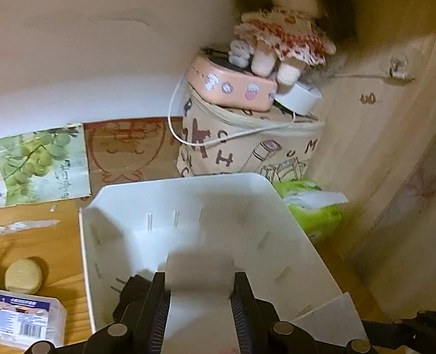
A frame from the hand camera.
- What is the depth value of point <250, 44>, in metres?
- Around 0.318 metres.
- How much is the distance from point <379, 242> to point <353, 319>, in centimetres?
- The distance is about 24.6 centimetres.
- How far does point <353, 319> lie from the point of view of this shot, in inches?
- I'd estimate 5.6 inches.
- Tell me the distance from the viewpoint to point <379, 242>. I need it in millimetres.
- Roughly 334 millimetres from the viewpoint.
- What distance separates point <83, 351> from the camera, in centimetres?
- It's 5.5 centimetres away.
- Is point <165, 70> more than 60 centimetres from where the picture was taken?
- no
